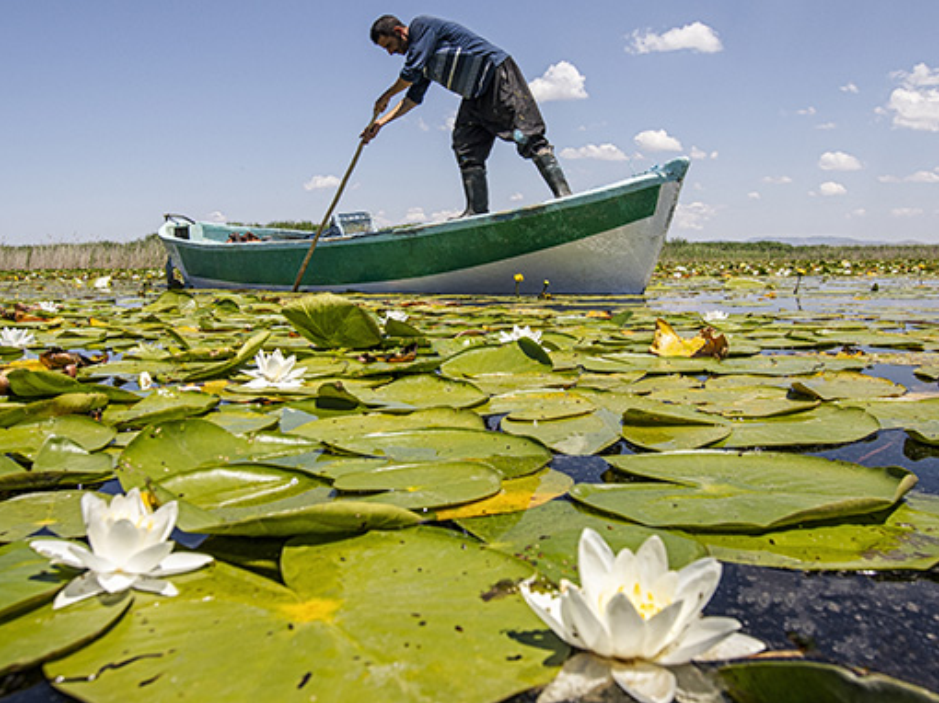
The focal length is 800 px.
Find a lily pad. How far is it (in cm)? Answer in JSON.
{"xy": [319, 646], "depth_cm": 40.0}
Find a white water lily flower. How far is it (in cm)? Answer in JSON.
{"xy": [637, 624], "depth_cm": 38.3}
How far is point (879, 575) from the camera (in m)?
0.44
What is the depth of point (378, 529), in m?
0.47
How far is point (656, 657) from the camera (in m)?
0.39
